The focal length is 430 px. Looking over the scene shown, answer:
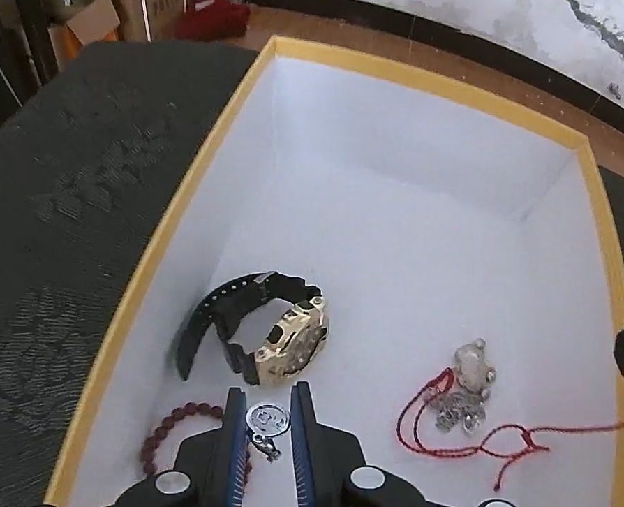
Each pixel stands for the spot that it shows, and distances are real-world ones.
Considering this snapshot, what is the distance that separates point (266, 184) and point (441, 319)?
165mm

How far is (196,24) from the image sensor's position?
1.210 meters

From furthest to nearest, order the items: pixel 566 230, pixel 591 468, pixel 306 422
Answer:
pixel 566 230, pixel 591 468, pixel 306 422

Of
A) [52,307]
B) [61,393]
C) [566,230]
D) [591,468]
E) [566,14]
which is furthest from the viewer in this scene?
[566,14]

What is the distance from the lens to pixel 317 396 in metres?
0.244

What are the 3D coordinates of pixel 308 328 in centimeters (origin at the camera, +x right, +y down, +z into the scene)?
(-0.2, 4.0, 22.8)

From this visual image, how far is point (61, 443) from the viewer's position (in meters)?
0.203

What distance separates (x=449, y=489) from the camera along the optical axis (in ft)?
0.727

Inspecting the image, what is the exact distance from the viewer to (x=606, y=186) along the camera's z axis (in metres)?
0.423

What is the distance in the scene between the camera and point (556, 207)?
294 millimetres

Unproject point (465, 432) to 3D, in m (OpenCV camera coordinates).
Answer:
(0.100, 0.110, 0.243)

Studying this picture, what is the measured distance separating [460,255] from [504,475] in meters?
0.164

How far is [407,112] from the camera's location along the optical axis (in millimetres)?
296

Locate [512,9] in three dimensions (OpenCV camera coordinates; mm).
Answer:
(731, -871, 1223)

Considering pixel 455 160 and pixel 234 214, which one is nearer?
pixel 234 214

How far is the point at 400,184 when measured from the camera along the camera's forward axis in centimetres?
34.8

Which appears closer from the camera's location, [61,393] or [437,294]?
[61,393]

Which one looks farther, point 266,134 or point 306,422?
point 266,134

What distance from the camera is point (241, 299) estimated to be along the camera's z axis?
0.819 ft

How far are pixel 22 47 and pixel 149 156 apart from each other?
31.76 inches

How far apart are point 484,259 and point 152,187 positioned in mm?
266

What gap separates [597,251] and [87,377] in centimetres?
32.9

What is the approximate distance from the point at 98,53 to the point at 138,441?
0.441m
